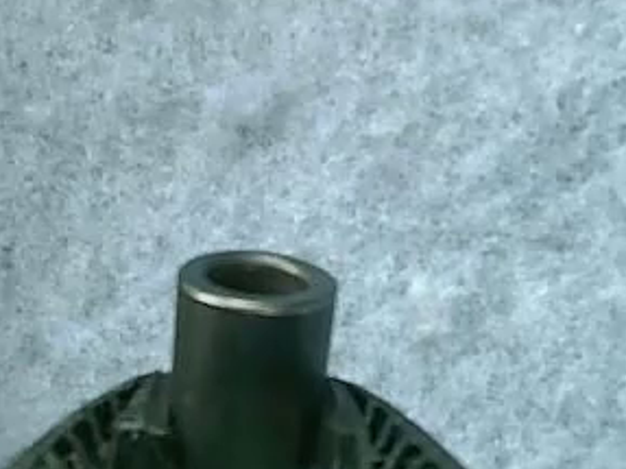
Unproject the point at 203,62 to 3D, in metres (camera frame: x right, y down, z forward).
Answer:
(-0.020, -0.031, 0.177)

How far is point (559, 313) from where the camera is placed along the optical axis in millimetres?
149

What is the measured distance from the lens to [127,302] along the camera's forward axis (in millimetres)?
176

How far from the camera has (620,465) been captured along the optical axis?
143mm

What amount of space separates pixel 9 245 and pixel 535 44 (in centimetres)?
10.3

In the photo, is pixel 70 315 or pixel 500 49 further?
pixel 70 315

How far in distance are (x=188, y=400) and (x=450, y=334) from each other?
0.056 meters

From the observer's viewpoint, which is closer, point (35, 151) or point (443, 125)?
point (443, 125)

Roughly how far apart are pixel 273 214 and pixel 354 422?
60 millimetres

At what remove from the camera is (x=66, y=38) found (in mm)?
189

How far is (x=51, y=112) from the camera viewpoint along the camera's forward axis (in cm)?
18.8

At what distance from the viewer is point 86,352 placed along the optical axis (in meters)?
0.178

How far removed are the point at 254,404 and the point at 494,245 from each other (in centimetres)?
6.0

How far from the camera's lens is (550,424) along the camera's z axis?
147 mm

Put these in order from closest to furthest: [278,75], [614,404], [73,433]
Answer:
[73,433] < [614,404] < [278,75]

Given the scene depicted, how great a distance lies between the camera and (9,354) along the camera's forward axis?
184 mm

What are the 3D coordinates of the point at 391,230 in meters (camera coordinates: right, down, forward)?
(0.013, -0.001, 0.160)

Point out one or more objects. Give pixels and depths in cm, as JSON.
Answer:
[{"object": "black sleeve", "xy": [245, 358], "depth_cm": 10.6}]
